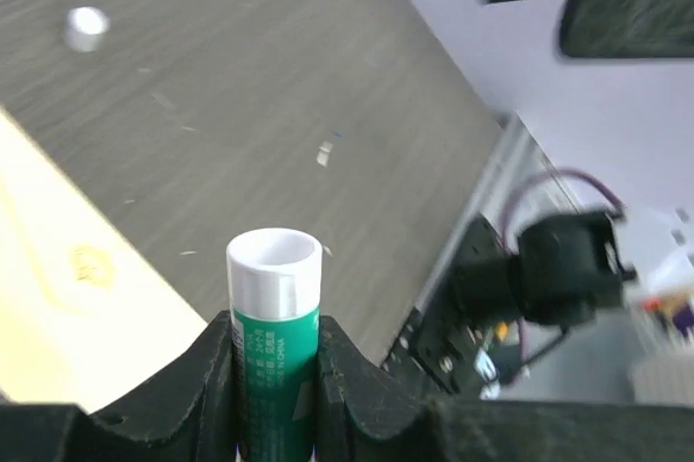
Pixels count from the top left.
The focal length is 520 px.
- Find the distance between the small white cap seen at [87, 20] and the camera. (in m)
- 0.328 meters
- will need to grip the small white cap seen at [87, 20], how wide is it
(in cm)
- 2.6 centimeters
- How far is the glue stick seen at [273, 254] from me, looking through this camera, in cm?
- 10.5 centimeters
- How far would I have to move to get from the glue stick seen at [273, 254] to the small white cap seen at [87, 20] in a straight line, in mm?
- 298 millimeters
